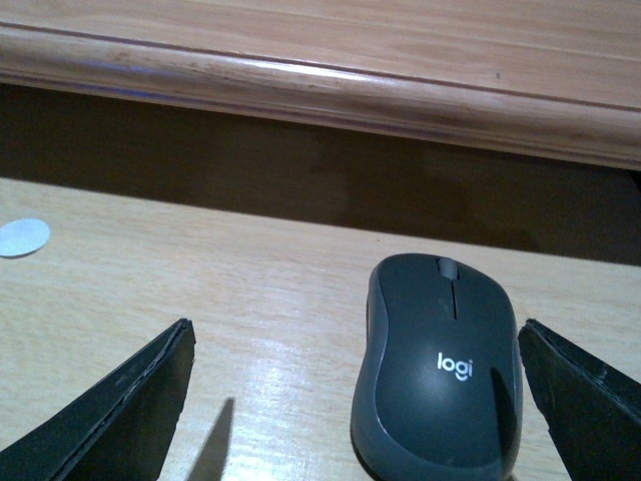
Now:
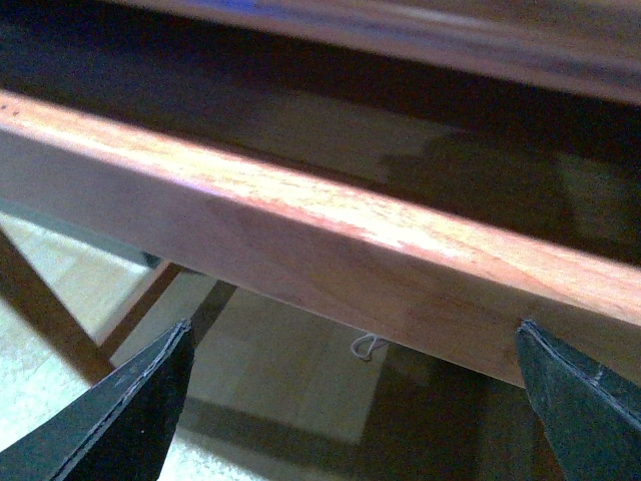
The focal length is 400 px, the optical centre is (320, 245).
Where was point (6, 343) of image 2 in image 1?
out of view
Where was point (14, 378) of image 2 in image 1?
out of view
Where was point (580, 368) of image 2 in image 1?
on the gripper
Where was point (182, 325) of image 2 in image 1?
on the gripper
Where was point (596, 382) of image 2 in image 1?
on the gripper
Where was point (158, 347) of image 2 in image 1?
on the gripper
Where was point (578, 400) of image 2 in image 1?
on the gripper
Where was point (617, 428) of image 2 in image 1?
on the gripper
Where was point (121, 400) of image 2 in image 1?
on the gripper
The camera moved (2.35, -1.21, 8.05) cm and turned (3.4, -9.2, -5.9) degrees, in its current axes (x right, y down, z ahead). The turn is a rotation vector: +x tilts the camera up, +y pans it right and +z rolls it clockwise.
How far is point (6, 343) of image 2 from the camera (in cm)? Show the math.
In image 1: out of view, so can't triangulate
Depth ≈ 78.0 cm
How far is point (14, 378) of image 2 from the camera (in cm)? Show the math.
In image 1: out of view, so can't triangulate
Depth ≈ 75.3 cm
